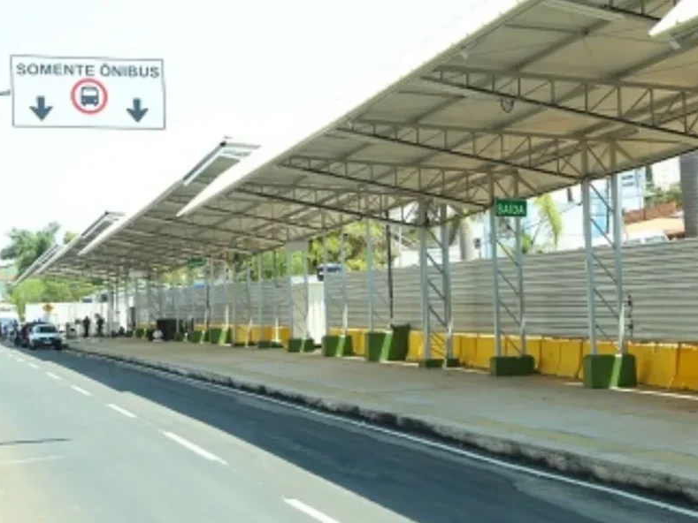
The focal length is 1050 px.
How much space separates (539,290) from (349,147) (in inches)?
238

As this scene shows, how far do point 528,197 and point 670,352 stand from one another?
6822 mm

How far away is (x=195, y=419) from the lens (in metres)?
18.2

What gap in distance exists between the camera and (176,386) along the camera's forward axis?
26941mm

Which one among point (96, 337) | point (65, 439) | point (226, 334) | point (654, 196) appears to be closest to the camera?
point (65, 439)

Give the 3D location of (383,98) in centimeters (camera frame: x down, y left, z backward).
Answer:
(-244, -52, -1571)

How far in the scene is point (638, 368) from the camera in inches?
796

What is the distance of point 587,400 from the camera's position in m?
17.4

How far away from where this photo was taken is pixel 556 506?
31.9 ft

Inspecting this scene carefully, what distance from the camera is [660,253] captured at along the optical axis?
796 inches

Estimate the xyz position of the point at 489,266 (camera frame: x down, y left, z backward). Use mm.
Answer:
(125, -3597, -26867)

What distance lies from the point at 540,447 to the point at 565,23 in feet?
17.9

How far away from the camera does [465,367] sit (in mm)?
26957

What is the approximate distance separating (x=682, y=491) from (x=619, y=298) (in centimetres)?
1009

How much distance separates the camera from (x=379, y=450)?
1388cm

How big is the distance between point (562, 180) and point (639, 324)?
4.02m

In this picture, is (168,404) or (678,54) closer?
(678,54)

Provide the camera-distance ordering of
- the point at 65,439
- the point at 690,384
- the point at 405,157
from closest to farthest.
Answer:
1. the point at 65,439
2. the point at 690,384
3. the point at 405,157

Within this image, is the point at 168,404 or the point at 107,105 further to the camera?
the point at 168,404

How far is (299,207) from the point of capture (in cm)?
3243

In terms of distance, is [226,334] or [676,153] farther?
[226,334]

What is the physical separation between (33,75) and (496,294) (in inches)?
445

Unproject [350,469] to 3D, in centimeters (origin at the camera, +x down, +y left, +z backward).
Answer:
(241, -2, -1216)
